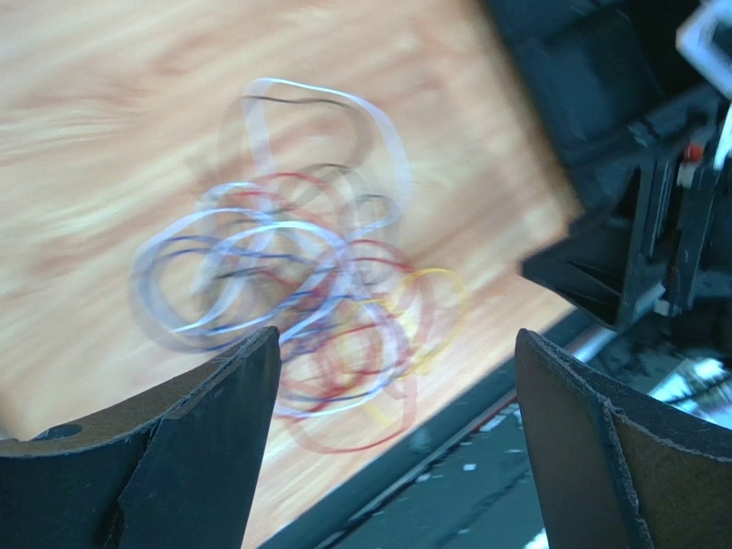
The photo places point x=163, y=278 at a depth of 38.9 cm.
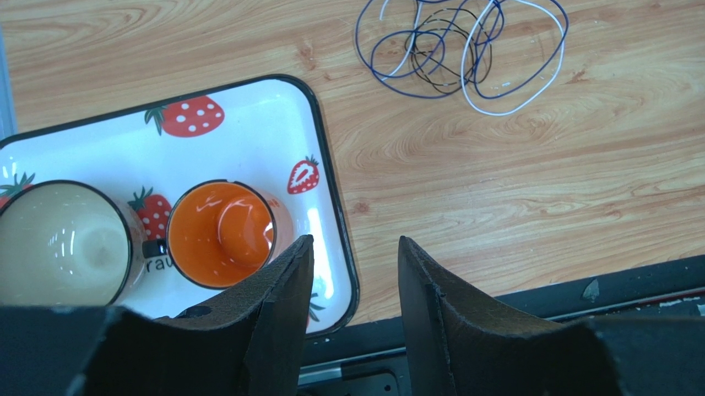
The photo places point x=641, y=22 at a depth of 36.8 cm.
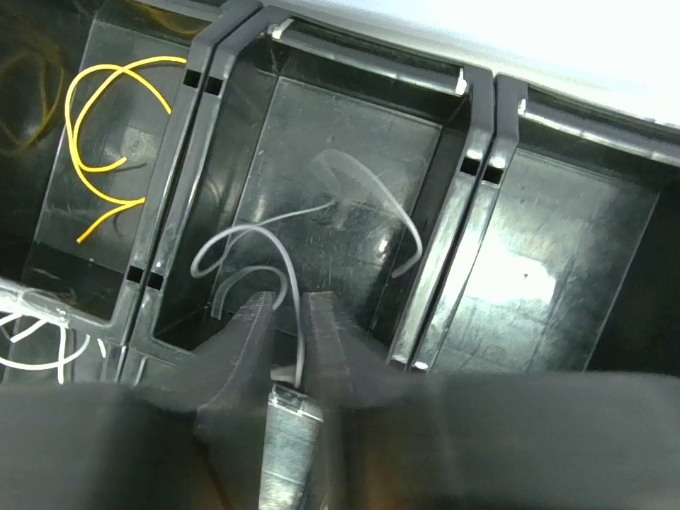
The photo places point x=114, y=356 at a depth of 20.3 cm.
